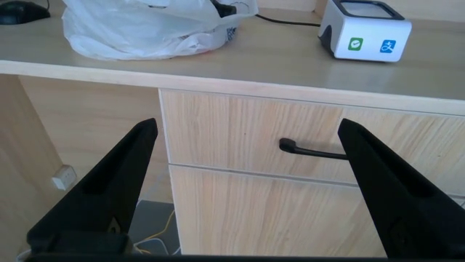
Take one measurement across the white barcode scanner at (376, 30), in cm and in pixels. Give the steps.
True size ≈ 12.9 cm
Edge pixels: (320, 27), (411, 33)
Size in pixels = √((411 − 320)² + (33 − 27)²) = 91 px
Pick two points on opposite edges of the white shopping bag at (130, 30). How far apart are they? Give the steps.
True size ≈ 24.3 cm
Edge pixels: (63, 30), (236, 30)
Size in pixels = 236 − 63 = 173 px
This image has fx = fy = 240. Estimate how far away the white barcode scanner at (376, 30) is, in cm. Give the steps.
Depth = focal length × true size ÷ size in pixels = 240 × 12.9 ÷ 91 = 34.0 cm
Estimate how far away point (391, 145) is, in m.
0.314
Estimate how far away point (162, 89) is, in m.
0.300
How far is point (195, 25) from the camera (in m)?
0.300
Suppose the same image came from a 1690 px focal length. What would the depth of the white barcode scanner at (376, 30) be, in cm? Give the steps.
Depth = focal length × true size ÷ size in pixels = 1690 × 12.9 ÷ 91 = 239.6 cm
